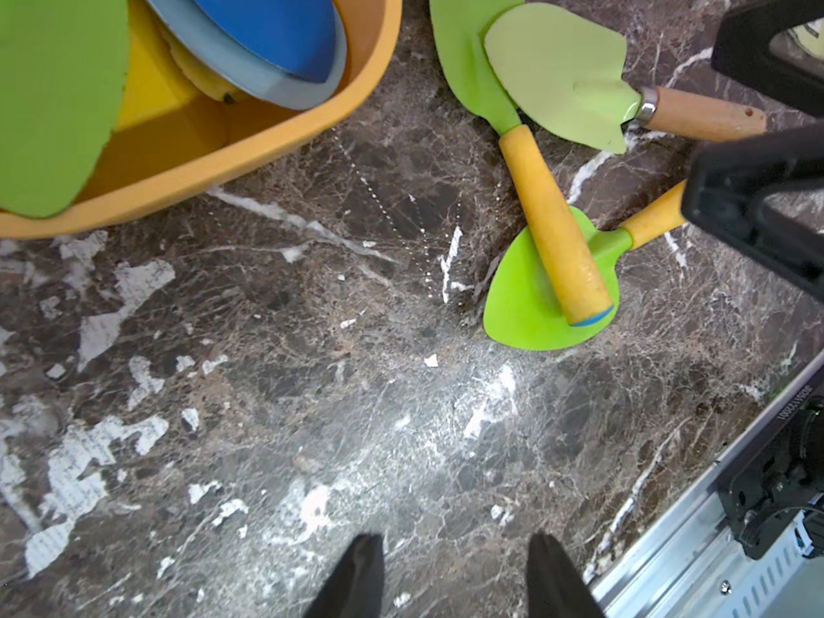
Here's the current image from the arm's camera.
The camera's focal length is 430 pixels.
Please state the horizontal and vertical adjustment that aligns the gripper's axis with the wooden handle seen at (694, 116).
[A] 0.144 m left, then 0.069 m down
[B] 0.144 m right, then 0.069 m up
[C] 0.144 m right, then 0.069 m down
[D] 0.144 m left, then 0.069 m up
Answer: B
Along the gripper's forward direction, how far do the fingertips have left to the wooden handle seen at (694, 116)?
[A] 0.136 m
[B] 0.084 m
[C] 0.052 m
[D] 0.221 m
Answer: D
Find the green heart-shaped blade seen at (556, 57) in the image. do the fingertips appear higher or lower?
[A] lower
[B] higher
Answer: A
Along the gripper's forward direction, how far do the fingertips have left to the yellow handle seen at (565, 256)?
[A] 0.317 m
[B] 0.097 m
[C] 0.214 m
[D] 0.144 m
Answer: D
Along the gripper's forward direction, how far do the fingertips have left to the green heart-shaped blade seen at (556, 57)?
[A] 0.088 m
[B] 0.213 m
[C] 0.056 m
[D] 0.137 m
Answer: B
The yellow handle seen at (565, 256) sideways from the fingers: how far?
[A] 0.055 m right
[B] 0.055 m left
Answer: A
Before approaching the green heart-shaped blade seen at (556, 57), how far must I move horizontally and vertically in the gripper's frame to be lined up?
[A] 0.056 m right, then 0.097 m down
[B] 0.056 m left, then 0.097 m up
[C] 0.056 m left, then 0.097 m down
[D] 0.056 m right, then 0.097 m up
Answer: D
